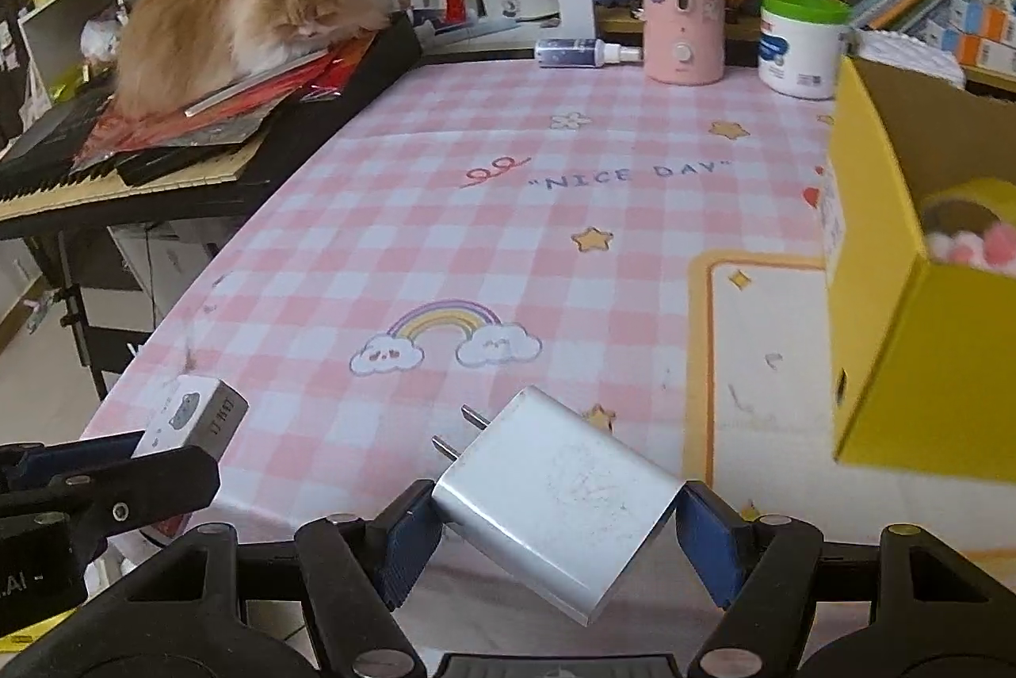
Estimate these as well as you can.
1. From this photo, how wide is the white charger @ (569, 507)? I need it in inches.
I'd say 1.7in.
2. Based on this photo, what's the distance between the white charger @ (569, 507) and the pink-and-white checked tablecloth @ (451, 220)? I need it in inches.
About 12.8in apart.
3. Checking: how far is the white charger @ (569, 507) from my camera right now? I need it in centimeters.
12.4cm or so.
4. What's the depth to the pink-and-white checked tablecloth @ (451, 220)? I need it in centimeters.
It's about 41.3cm away.
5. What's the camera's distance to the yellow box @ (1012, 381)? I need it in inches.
That's 7.2in.
